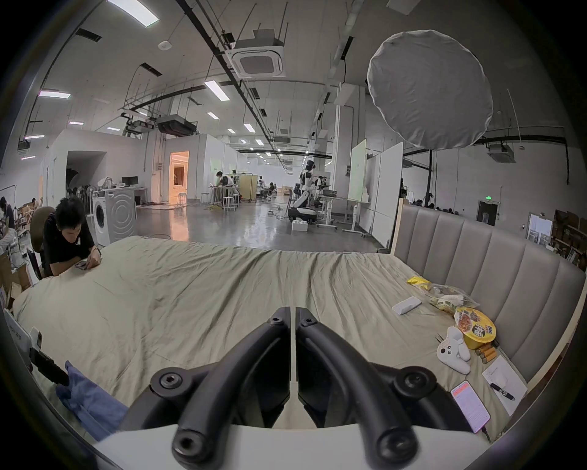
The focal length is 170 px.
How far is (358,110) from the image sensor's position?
4.939 meters

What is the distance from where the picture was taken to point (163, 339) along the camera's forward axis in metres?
0.302

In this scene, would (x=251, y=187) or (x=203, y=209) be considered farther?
(x=251, y=187)

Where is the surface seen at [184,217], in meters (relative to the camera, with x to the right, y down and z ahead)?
(-2.966, -0.486, 4.129)

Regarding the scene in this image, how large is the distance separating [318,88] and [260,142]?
11.210 ft

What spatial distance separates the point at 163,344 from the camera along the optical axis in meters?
0.287

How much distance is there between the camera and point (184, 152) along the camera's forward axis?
18.894ft

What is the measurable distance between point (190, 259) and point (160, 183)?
24.901 ft

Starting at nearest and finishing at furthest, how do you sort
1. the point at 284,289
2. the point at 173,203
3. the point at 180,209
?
the point at 284,289 → the point at 180,209 → the point at 173,203

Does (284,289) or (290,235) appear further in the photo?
(290,235)

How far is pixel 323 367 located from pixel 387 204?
308.8cm

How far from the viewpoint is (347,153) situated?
5339 mm

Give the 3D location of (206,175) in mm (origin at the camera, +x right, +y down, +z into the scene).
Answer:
(-3517, -2410, 6190)

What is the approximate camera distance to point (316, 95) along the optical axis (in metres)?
5.084

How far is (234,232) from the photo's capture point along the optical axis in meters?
3.211

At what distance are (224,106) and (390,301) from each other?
7957 millimetres

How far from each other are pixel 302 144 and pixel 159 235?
21.821 feet

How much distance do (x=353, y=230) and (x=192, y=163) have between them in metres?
6.535

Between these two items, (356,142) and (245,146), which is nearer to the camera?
(356,142)

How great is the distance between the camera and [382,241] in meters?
2.745

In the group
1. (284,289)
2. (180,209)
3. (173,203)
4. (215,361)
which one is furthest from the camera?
(173,203)

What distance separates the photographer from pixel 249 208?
5.885m

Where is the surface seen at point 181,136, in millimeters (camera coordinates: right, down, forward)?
(-4775, -4170, 5591)
